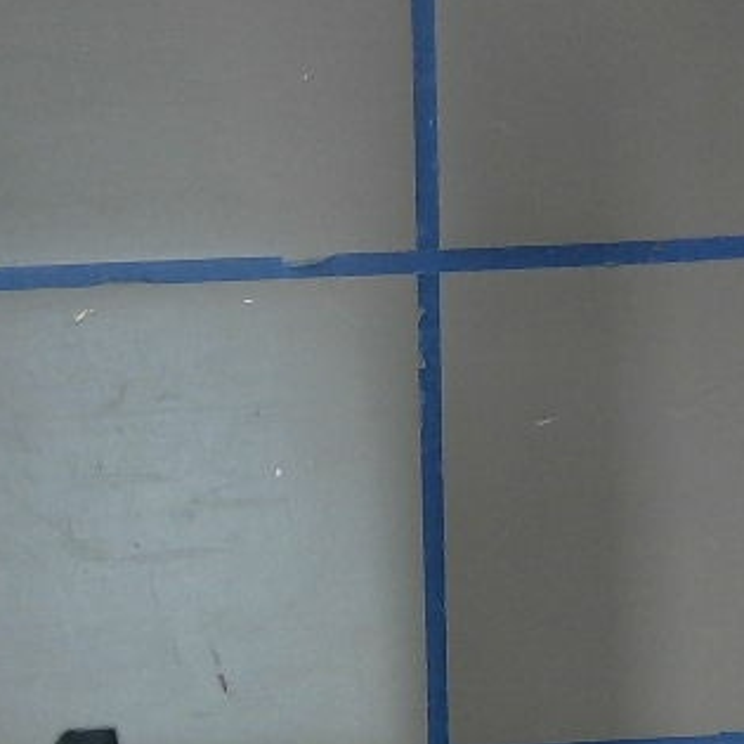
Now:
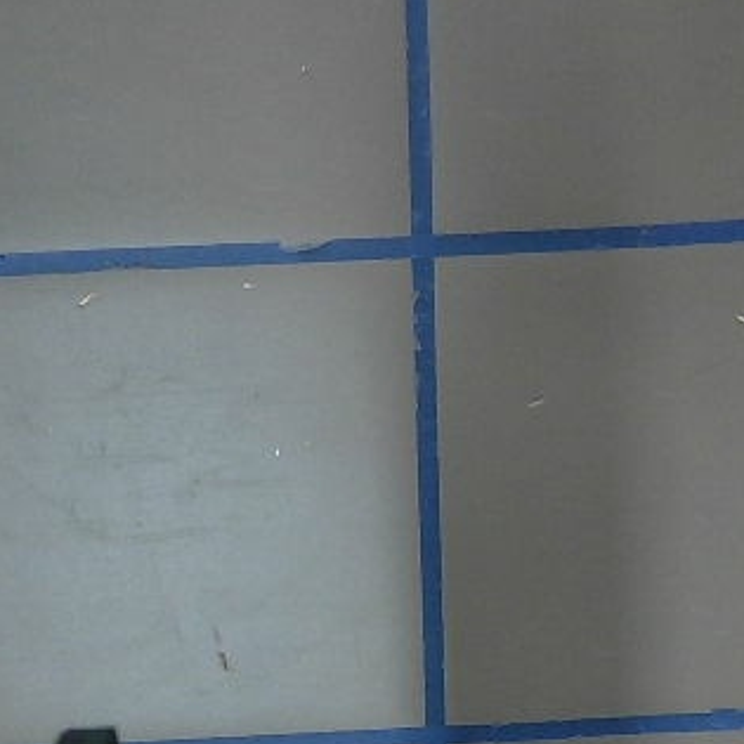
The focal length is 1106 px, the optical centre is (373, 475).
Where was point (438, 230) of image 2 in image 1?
[444, 244]
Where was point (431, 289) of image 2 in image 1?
[436, 305]
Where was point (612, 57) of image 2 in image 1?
[625, 68]
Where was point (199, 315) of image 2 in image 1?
[198, 331]
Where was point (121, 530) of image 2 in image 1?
[118, 550]
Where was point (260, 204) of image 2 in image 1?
[262, 218]
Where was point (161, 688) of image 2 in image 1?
[160, 709]
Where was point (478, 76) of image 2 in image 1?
[486, 87]
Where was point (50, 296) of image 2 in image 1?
[45, 312]
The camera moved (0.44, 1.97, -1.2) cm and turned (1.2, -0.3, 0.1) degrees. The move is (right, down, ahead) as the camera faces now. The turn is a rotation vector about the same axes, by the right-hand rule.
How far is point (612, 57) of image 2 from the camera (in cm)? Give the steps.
Match in image 1: (625, 68)
Lens distortion: small
With the camera's turn undone = (625, 68) rotated by (-1.2, 0.3, -0.1) degrees = (629, 93)
Parallax in y = 93 − 57 = 36 px
Pixels from centre = 93 − 475 = -382 px
Depth = (focal length × move down − pixels from centre × move ahead) / parallax = (1106 × 1.97 − (-382) × (-1.2)) / 36 = (2178.82 − 458.4) / 36 = 1720.42 / 36 = 47.8 cm
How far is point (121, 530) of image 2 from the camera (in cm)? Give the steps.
Match in image 1: (118, 550)
Lens distortion: small
With the camera's turn undone = (118, 550) rotated by (-1.2, 0.3, -0.1) degrees = (124, 574)
Parallax in y = 574 − 530 = 44 px
Pixels from centre = 574 − 475 = 99 px
Depth = (focal length × move down − pixels from centre × move ahead) / parallax = (1106 × 1.97 − 99 × (-1.2)) / 44 = (2178.82 − (-118.8)) / 44 = 2297.62 / 44 = 52.2 cm
